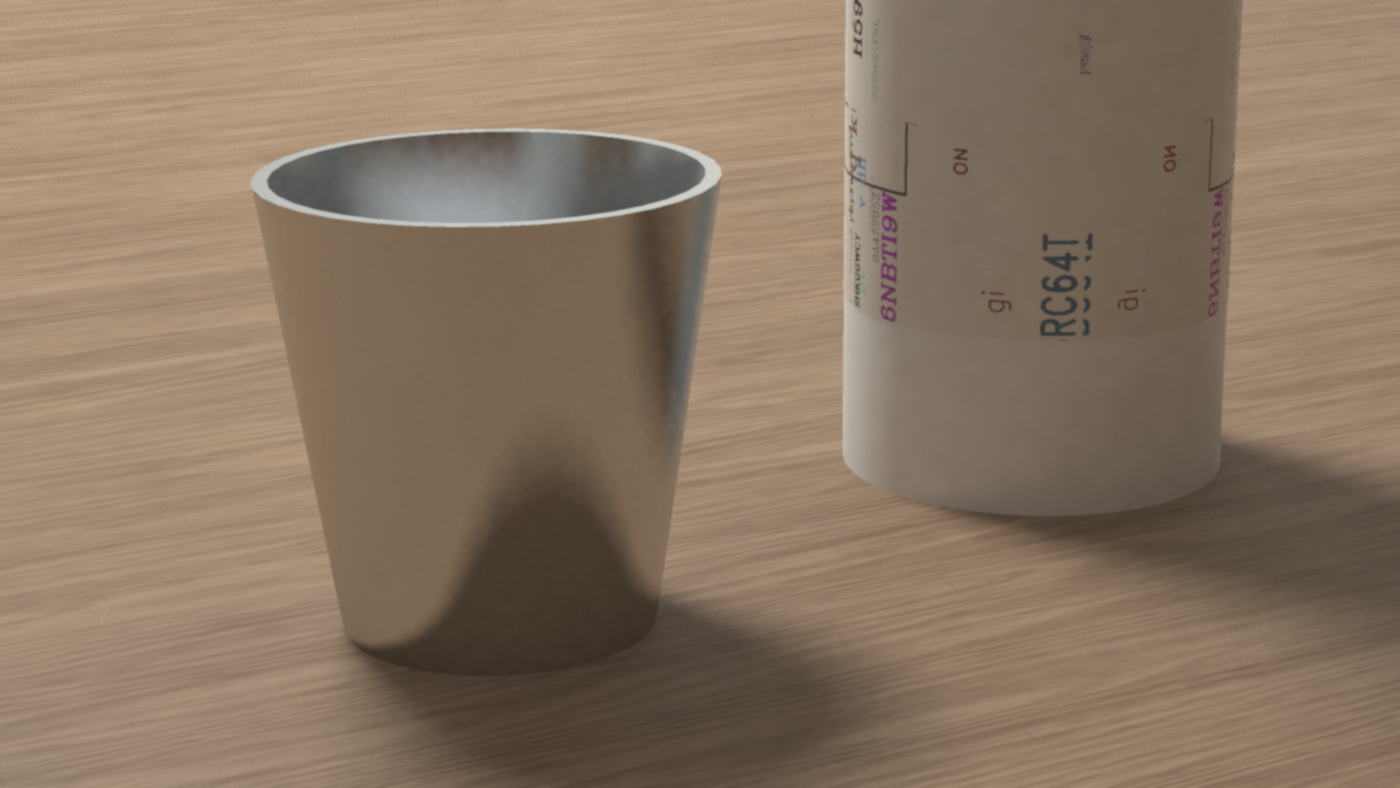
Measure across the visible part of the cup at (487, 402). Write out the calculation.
Actual size ≈ 7.4 cm
Edge pixels: (297, 402), (687, 402)
Size in the image = 687 - 297 = 390 px
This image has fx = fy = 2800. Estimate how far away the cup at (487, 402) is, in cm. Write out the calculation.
Distance = focal length · actual size / size in the image = 2800 · 7.4 / 390 = 53.1 cm
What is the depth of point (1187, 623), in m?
0.554
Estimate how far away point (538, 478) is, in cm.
51.4
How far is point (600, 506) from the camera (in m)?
0.523
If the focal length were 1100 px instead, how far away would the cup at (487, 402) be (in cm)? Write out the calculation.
Distance = focal length · actual size / size in the image = 1100 · 7.4 / 390 = 20.9 cm
